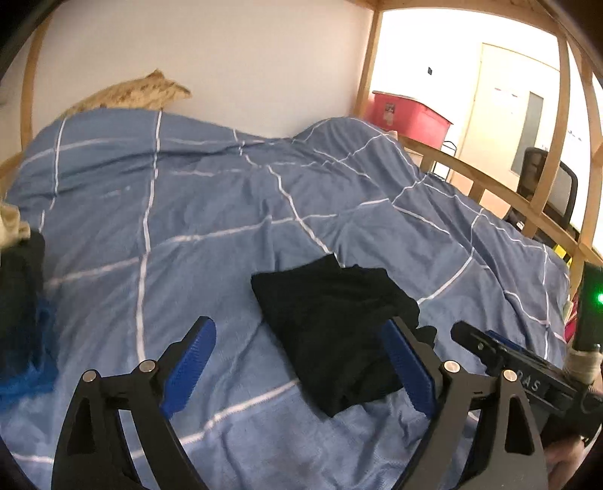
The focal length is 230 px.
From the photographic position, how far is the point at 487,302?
1.018 feet

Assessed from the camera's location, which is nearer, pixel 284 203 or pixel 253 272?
pixel 253 272

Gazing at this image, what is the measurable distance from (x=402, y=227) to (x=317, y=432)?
47.4 cm

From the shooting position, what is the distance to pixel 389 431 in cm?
17.5

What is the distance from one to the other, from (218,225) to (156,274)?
15.2 centimetres

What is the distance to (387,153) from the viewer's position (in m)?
0.826

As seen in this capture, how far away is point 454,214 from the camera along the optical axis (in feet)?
1.997

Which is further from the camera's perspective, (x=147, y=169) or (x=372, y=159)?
(x=372, y=159)

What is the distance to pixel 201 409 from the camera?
0.573 feet

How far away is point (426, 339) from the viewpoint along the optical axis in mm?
241

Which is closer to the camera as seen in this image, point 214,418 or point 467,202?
point 214,418

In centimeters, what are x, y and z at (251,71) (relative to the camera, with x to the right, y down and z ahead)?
(-22.5, -88.4, 83.3)

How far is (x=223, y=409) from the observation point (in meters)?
0.181

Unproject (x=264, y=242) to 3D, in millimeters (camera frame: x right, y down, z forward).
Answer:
(-60, -25, 397)

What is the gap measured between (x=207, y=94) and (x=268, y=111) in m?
0.328

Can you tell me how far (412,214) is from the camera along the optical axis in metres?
0.579

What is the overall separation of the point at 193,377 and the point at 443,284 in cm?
42.5

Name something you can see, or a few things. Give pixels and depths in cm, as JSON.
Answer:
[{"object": "tan pillow", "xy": [132, 94], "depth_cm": 45.7}, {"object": "wooden bed rail", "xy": [487, 180], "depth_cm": 65.8}, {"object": "red bin", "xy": [407, 117], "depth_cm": 101.1}, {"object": "black pants", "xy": [335, 323], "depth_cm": 26.1}, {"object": "blue checked duvet", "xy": [188, 234], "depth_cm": 36.1}]
